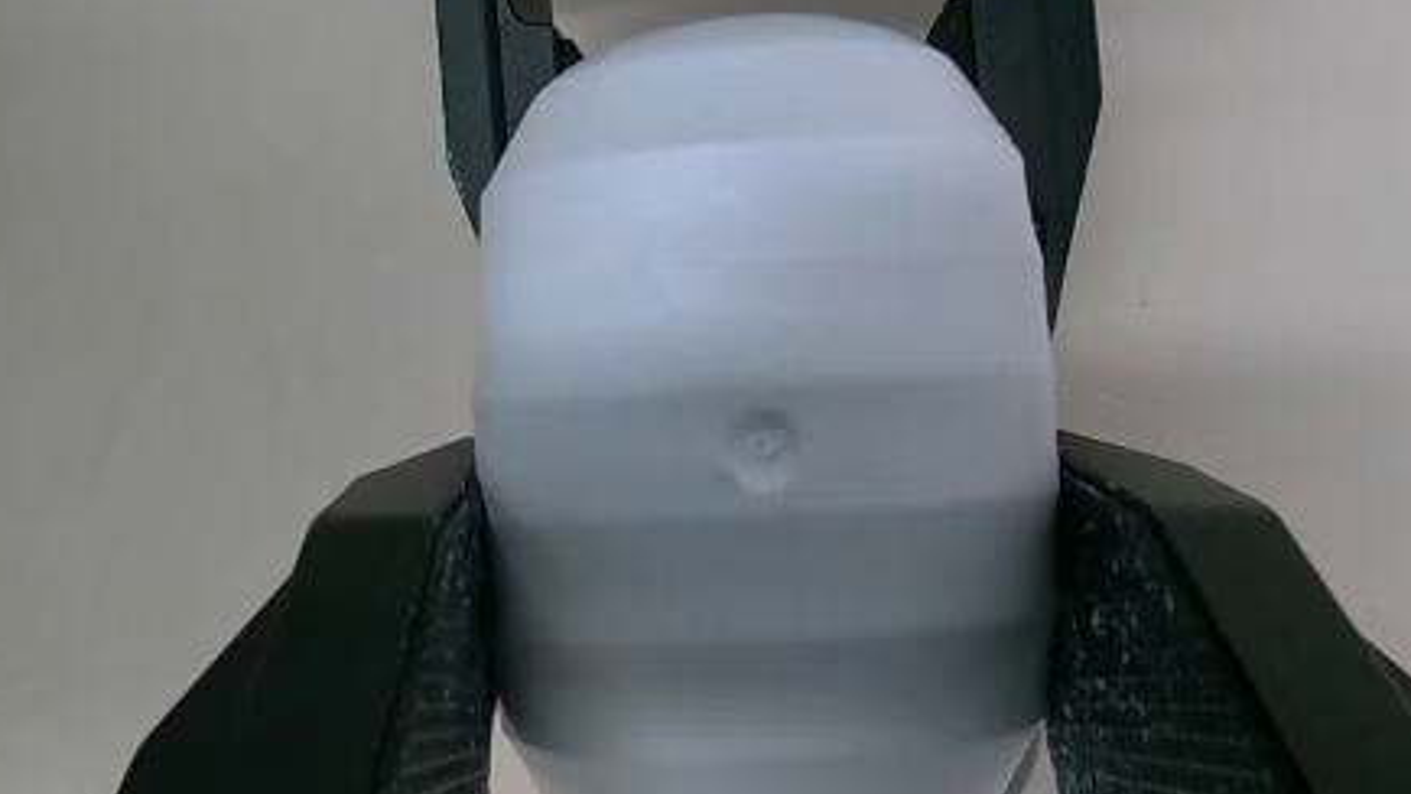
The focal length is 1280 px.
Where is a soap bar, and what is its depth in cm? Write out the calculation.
Pixel: (765, 401)
Edges: (479, 450), (1054, 450)
Apparent size = 1054 − 479 = 575 px
True size ≈ 3.9 cm
Distance from the camera = focal length × true size ÷ apparent size = 1280 × 3.9 ÷ 575 = 8.7 cm
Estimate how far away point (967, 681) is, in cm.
8.4
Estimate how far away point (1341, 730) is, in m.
0.061
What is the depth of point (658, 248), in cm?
8.1
